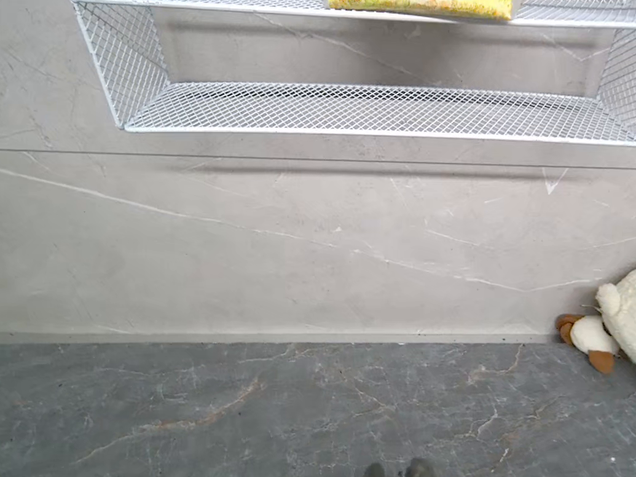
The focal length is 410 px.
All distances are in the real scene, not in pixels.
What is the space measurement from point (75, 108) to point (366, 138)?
0.982 ft

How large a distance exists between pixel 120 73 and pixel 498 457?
0.465 m

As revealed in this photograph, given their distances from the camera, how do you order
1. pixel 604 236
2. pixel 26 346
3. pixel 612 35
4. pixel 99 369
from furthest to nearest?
pixel 26 346
pixel 99 369
pixel 604 236
pixel 612 35

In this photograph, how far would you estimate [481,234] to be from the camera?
48.7 centimetres

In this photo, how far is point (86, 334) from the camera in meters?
0.632

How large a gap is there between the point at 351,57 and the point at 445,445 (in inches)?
15.07

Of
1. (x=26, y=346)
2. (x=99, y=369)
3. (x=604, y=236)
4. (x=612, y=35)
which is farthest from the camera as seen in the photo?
(x=26, y=346)

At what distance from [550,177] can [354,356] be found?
31.5cm

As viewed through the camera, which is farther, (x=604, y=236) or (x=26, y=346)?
(x=26, y=346)

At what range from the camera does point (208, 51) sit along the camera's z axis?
0.440 metres

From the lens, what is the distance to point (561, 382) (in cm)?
45.0

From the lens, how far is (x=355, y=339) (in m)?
0.558

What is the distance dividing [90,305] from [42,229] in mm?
106

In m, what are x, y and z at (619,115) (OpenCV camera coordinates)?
(0.276, -0.106, 0.337)

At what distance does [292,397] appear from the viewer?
0.480m

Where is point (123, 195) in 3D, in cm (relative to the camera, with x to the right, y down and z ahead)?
(-21.4, -4.4, 53.0)

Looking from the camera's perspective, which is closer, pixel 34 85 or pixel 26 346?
pixel 34 85

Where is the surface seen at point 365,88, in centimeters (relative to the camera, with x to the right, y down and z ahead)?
(4.8, -13.4, 40.2)

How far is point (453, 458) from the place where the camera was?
0.393m

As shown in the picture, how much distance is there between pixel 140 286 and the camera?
23.11 inches

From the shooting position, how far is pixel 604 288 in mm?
438

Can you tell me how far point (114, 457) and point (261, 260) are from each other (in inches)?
9.41
